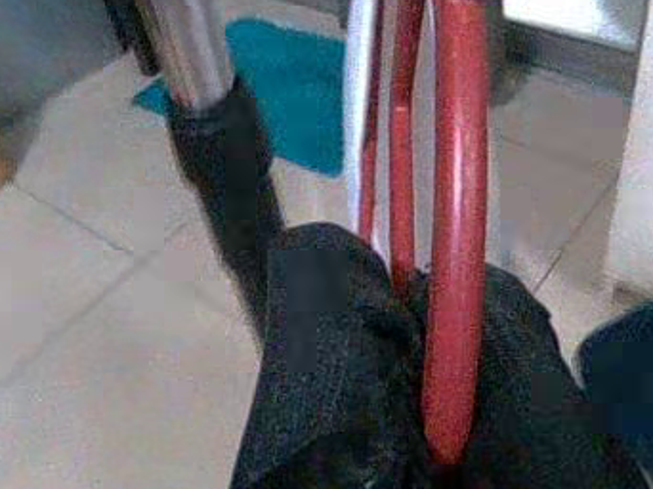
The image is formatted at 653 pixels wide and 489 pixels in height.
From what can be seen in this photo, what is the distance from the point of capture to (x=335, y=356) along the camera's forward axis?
67 millimetres

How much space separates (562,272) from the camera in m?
1.052

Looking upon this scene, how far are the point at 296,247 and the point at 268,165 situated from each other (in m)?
0.168

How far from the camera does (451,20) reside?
0.214 ft

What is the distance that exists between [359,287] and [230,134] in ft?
0.545

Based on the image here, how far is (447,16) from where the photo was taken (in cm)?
6.5

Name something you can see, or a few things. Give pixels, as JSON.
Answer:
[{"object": "red hanger", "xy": [455, 237]}]

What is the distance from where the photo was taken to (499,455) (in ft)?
0.202

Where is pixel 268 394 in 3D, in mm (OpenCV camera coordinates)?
(-5, 13, 66)

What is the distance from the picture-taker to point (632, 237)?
36.31 inches

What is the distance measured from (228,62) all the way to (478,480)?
0.621ft

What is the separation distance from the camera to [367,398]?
0.207ft

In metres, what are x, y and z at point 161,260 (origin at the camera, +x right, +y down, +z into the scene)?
(-0.249, 0.024, 1.180)

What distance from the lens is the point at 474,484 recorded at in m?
0.061
